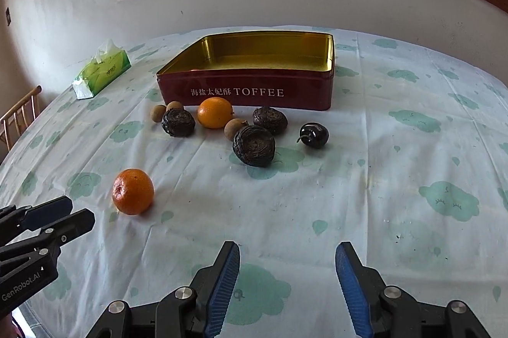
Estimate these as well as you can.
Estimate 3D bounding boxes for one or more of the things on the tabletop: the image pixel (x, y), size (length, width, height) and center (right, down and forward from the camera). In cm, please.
1. dried black mushroom: [254, 146], [3.6, 2.9, 2.9], [0.1, -1.8, 21.3] cm
2. dried black mushroom: [314, 135], [2.6, 1.8, 2.0], [5.7, -3.0, 22.0] cm

